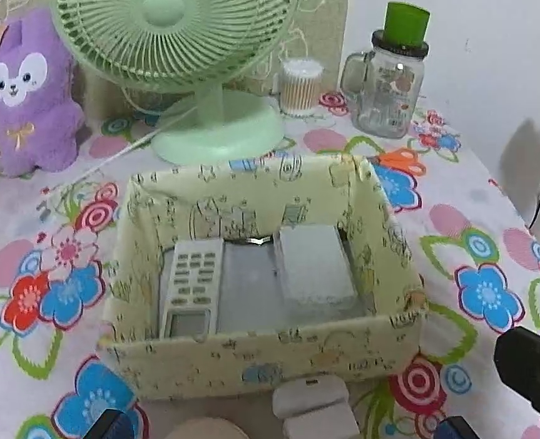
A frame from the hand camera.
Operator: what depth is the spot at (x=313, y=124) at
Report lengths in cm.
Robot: 52.2 centimeters
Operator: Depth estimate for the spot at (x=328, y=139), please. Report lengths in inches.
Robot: 19.5 inches
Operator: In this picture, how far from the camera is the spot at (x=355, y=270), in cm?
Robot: 31.7 centimeters
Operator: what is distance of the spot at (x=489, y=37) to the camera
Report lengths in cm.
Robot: 55.3 centimeters
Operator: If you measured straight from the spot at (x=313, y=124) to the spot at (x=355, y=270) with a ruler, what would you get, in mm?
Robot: 271 millimeters
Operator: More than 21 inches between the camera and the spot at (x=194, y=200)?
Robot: no
